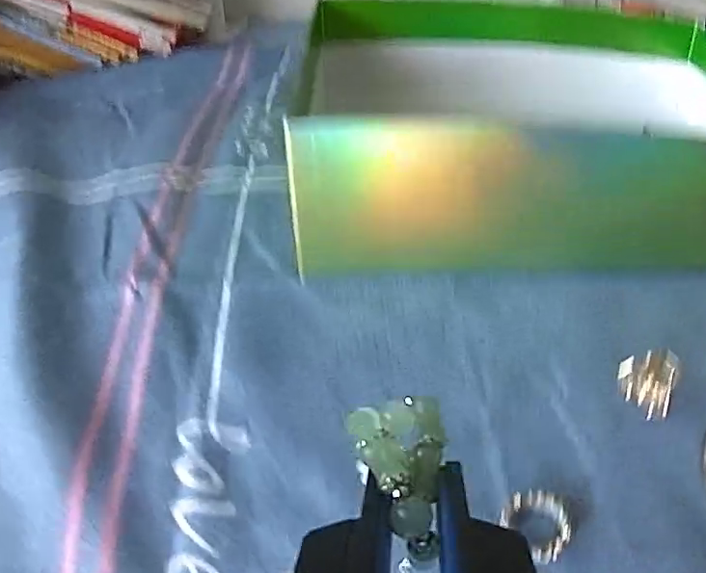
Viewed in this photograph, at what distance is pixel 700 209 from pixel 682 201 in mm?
11

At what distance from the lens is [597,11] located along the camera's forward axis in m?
0.34

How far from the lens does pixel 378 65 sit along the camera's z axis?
370 mm

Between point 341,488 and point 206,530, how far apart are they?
4.4 centimetres

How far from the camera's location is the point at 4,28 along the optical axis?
439mm

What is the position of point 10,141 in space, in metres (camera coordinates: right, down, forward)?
(-0.260, -0.113, 0.386)

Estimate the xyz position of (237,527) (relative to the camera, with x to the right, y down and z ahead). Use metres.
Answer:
(-0.036, 0.071, 0.166)

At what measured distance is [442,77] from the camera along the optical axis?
37.2 centimetres

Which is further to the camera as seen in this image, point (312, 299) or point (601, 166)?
point (312, 299)

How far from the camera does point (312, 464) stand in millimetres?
182

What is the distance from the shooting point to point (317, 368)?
0.700 feet

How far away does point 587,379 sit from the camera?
20.3 centimetres

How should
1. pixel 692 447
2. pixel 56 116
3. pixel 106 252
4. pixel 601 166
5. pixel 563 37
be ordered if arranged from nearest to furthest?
1. pixel 692 447
2. pixel 601 166
3. pixel 106 252
4. pixel 563 37
5. pixel 56 116

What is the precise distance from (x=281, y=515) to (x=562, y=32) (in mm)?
345

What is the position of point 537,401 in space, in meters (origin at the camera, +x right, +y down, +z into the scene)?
(0.064, 0.040, 0.197)

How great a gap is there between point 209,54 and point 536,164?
344mm

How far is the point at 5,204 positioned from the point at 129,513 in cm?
23.1

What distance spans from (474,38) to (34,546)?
36.8 cm

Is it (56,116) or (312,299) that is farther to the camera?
(56,116)

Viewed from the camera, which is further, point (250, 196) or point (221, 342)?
point (250, 196)

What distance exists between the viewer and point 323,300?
240 mm

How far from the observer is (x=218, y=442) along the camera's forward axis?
0.19m

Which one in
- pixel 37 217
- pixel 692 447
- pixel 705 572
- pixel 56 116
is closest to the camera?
pixel 705 572
